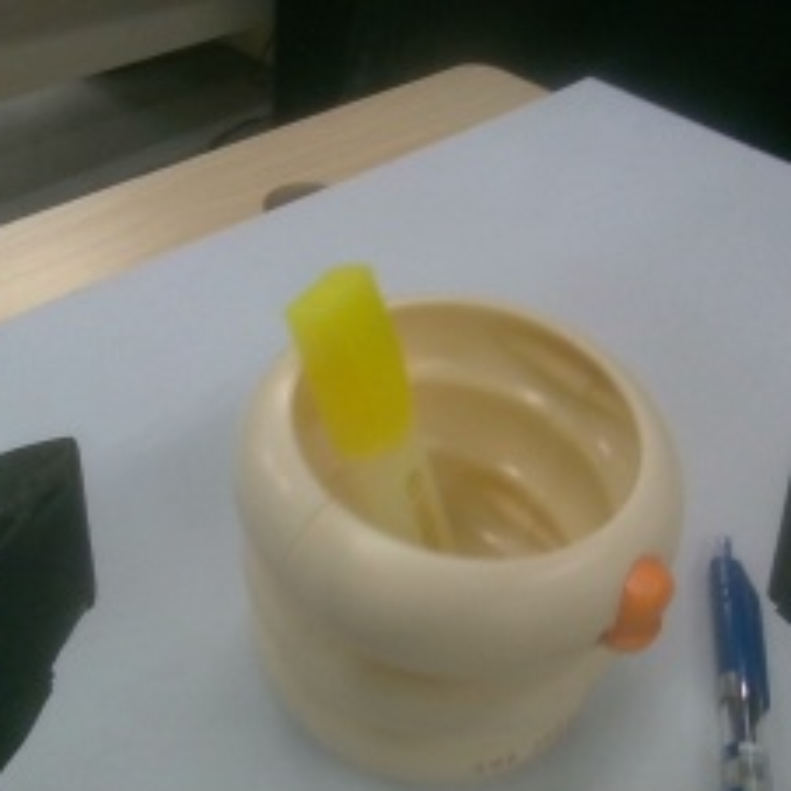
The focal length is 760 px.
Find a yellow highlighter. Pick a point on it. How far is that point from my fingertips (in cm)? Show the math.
Where the fingertips would meet: at (422, 470), depth ~ 11.4 cm
Yellow highlighter: at (344, 334), depth ~ 16.5 cm
Forward = object depth - fingertip depth = 16.5 - 11.4 = 5.1 cm
Right of the fingertips ~ -1.2 cm
Down from the fingertips ~ -2.6 cm
Straight-line distance = sqrt(forward**2 + right**2 + down**2) = sqrt(5.1**2 + (-1.2)**2 + (-2.6)**2) = 5.8 cm
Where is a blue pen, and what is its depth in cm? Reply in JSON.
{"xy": [736, 600], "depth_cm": 24.3}
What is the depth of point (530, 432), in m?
0.217
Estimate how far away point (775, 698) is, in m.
0.230
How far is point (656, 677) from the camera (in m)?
0.234
